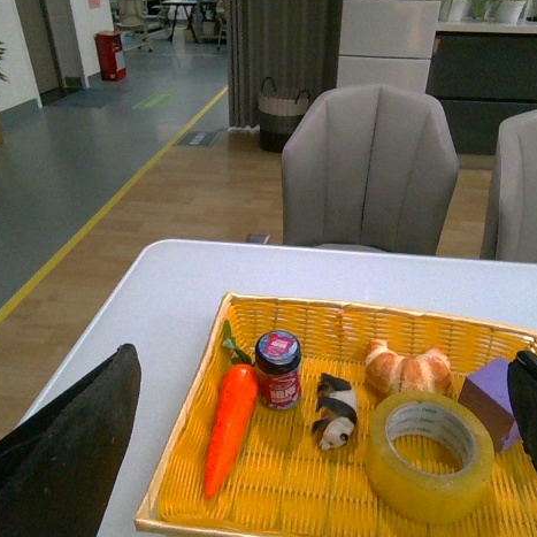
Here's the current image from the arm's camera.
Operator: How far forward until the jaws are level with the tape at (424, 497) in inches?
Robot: 6.0 inches
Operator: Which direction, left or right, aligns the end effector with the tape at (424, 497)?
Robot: right
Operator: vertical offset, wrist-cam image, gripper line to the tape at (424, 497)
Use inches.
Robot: down 11.2 inches
